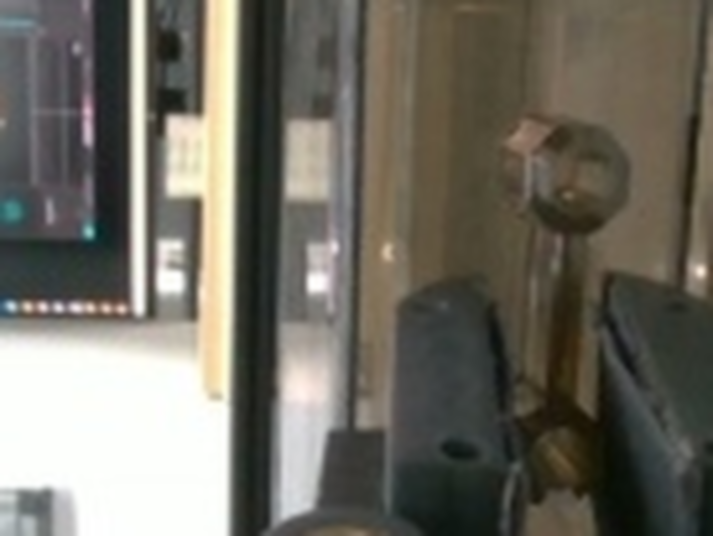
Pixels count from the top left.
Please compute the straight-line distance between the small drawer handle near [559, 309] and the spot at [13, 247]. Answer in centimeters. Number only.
181
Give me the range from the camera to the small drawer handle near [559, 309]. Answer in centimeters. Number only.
10
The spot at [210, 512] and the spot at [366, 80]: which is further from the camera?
spot at [210, 512]
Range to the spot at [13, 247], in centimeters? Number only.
182
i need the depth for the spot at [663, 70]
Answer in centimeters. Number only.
9
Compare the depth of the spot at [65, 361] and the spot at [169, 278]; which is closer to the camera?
spot at [65, 361]
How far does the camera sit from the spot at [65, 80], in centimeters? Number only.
177
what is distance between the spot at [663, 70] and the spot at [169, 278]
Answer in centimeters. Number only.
178
